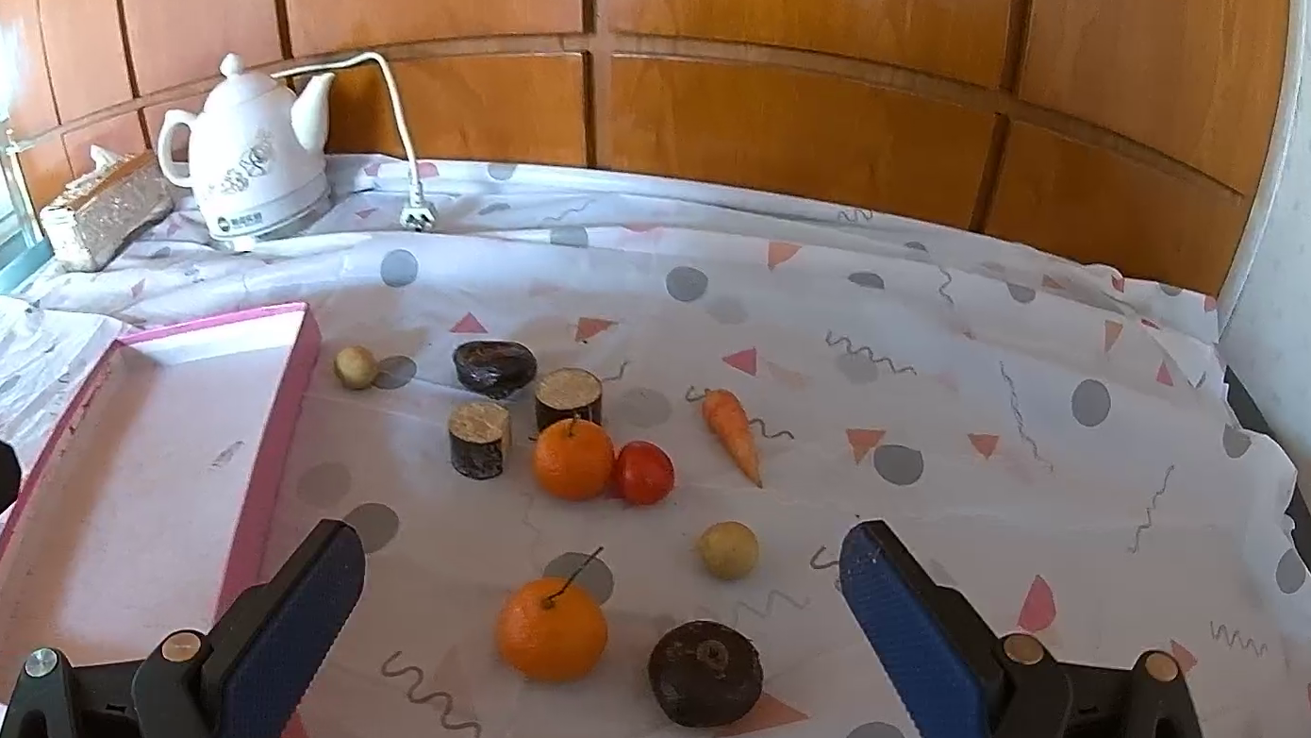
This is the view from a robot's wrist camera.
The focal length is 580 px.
Q1. Sweeping the dark round fruit near (705,665) away from the small pale fruit near (354,362) means moving it which way in the image, left or right?
A1. right

Q2. If the camera focused exactly on the carrot near (725,418), would the dark round fruit near (705,665) be blurred because it lies behind the focus or in front of the focus?
A2. in front of the focus

Q3. The arm nudges the small pale fruit near (354,362) directly toward the small yellow fruit near (731,550). In which image direction does the small pale fruit near (354,362) move, left or right?
A3. right

